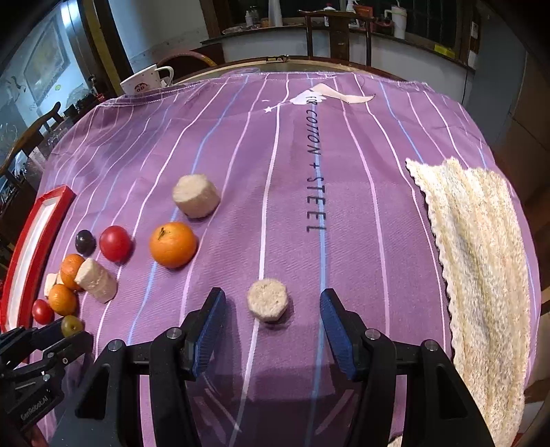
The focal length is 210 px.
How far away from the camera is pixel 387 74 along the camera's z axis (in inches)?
17.97

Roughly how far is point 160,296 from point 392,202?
0.192 metres

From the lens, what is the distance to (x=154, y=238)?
0.131 metres

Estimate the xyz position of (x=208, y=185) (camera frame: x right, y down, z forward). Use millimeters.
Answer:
(-49, -39, 154)

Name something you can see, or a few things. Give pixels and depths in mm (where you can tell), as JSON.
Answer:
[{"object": "white mug", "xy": [146, 81], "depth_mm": 322}, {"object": "small pale round chunk", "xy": [268, 299], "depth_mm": 103}, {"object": "cream knitted mat", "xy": [481, 261]}]

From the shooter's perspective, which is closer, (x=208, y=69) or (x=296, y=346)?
(x=296, y=346)

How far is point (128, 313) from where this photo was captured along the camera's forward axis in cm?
12.9

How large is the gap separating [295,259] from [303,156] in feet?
0.327

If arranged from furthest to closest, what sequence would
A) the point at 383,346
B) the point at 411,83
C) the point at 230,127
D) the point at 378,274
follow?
1. the point at 411,83
2. the point at 230,127
3. the point at 378,274
4. the point at 383,346

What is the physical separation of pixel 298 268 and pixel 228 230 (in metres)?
0.058

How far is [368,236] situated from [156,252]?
0.485 ft

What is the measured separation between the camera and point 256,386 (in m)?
0.099

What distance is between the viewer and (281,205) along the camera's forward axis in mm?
158

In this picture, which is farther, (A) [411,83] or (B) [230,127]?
(A) [411,83]

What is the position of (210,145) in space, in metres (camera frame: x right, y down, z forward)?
(-0.070, -0.105, 0.219)

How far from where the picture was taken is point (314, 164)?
17.9cm

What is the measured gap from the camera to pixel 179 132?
0.798 ft

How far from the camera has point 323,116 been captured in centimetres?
21.8
